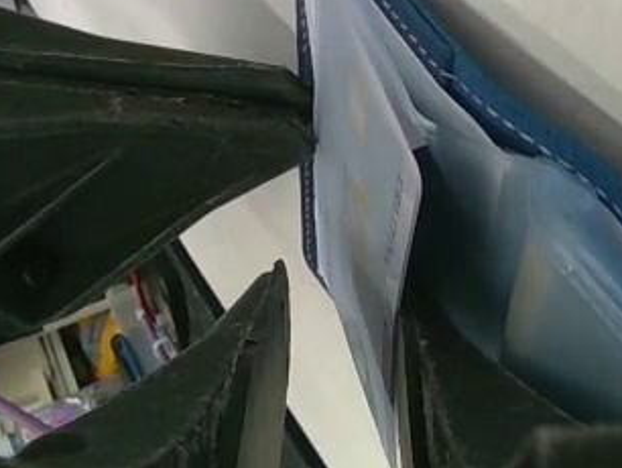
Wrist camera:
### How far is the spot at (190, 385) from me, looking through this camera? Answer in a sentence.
The spot at (190, 385) is at a depth of 9.4 cm.

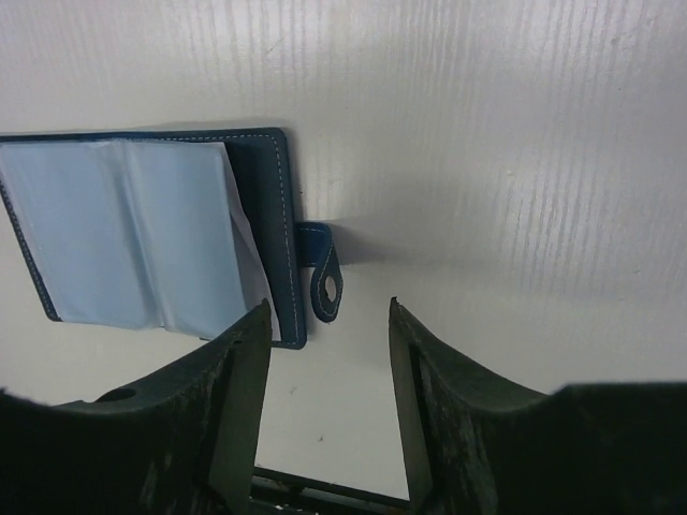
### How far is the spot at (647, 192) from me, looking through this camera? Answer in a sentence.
The spot at (647, 192) is at a depth of 15.1 cm.

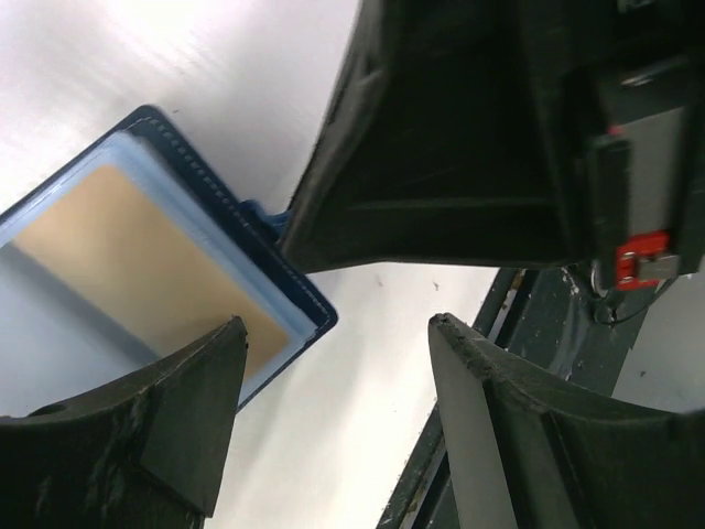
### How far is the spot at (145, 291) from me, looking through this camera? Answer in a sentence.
The spot at (145, 291) is at a depth of 13.8 cm.

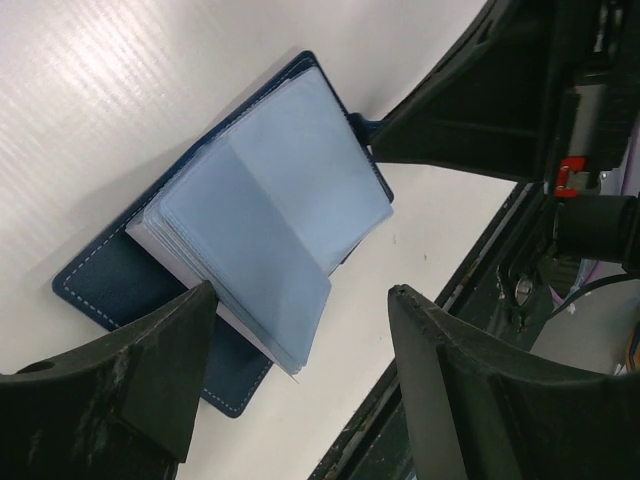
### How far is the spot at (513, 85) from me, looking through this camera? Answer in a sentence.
The spot at (513, 85) is at a depth of 15.1 cm.

